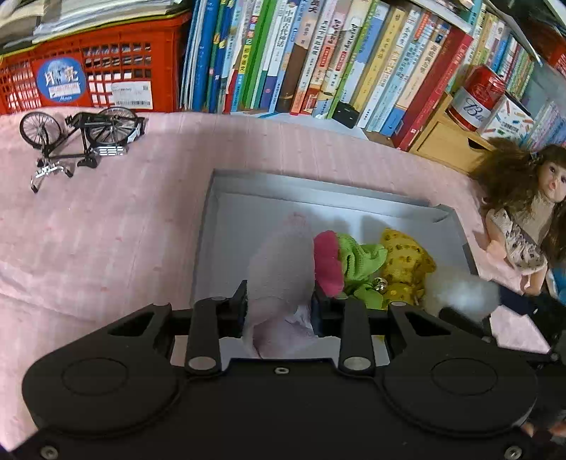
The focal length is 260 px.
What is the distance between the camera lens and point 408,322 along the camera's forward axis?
0.253 ft

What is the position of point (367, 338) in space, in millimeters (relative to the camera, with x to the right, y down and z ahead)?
(26, 34, 70)

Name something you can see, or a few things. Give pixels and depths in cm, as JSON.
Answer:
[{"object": "pale pink sock", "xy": [283, 279], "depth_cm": 12.3}, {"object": "pink-and-green cloth", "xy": [348, 264], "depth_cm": 18.0}, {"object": "grey box", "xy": [318, 192], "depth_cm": 26.1}, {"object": "yellow dotted cloth", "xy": [406, 268], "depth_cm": 21.0}]

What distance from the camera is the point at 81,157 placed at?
0.23 meters

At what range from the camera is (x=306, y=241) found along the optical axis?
0.14m

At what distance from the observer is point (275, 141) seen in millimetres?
325

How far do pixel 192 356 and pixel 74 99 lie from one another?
39.9cm

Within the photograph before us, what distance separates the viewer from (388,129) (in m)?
0.40

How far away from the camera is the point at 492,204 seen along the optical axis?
13.72 inches

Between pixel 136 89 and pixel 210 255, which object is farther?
pixel 136 89

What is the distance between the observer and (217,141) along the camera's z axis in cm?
29.8

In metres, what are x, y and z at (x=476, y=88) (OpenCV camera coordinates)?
(0.297, -0.205, 0.281)

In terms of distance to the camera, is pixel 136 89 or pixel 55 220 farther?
pixel 136 89

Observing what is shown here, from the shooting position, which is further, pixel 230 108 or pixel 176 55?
pixel 230 108

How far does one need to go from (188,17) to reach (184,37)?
0.03m

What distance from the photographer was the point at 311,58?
0.30m

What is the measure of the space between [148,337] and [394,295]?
18.0 cm

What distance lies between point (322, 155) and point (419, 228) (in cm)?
15.4
